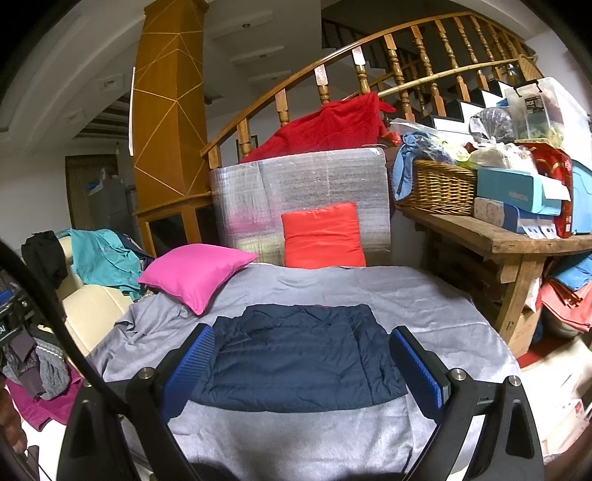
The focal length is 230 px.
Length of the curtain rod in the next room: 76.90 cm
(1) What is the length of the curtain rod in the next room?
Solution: The curtain rod in the next room is 76.90 cm long.
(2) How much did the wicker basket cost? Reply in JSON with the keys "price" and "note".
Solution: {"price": null, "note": "The photo doesn't show what the basket cost, so I can't tell."}
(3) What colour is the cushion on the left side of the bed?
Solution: The cushion on the left is bright pink.
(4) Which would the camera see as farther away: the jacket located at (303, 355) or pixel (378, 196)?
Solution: Pixel (378, 196)
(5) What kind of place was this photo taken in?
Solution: It was taken indoors, in a cluttered room of what looks like a home, with a curved staircase.
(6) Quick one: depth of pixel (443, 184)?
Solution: About 0.712 metres
